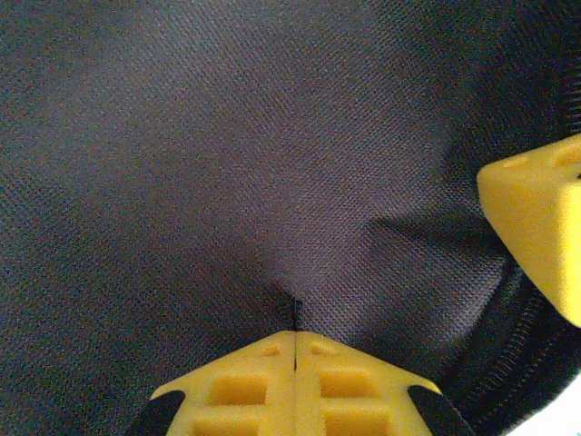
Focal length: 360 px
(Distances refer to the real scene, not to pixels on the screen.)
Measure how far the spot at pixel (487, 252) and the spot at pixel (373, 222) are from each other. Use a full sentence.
Taking depth into account, the spot at pixel (487, 252) and the spot at pixel (373, 222) are 3.3 centimetres apart.
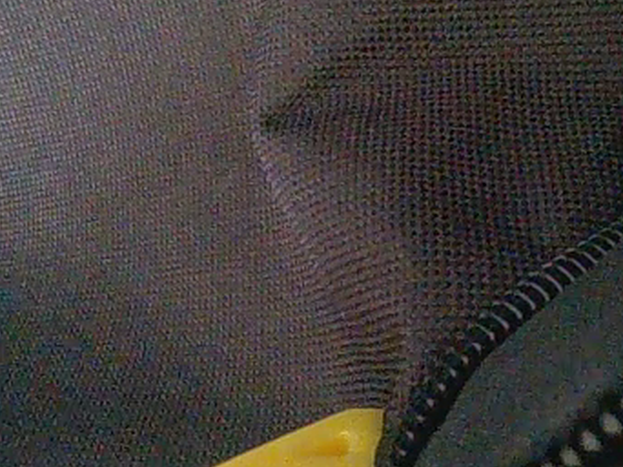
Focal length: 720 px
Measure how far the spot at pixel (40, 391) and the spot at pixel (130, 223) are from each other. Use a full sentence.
Taking depth into account, the spot at pixel (40, 391) and the spot at pixel (130, 223) are 4.1 centimetres apart.
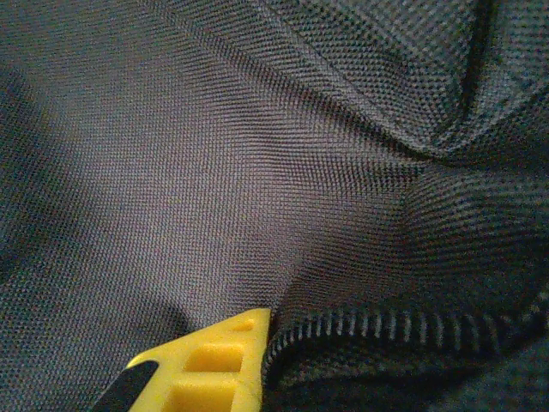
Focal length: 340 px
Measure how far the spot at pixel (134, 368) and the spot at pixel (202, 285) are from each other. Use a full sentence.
Taking depth into account, the spot at pixel (134, 368) and the spot at pixel (202, 285) are 4.2 centimetres apart.
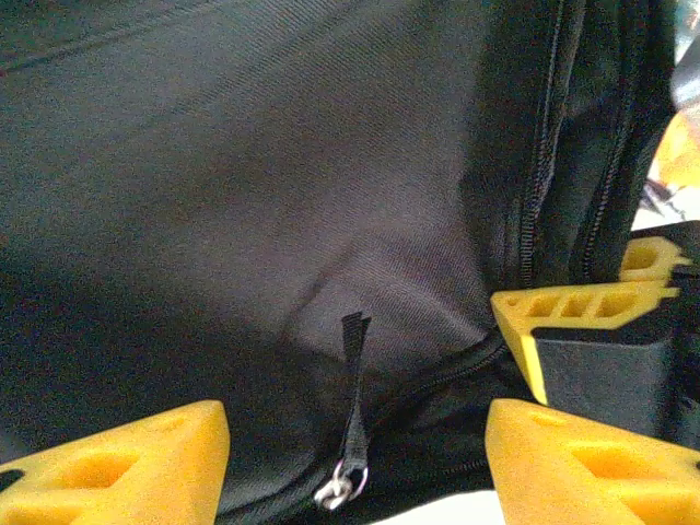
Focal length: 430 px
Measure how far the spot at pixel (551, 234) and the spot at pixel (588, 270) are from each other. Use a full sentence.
Taking depth into account, the spot at pixel (551, 234) and the spot at pixel (588, 270) are 1.8 centimetres apart.
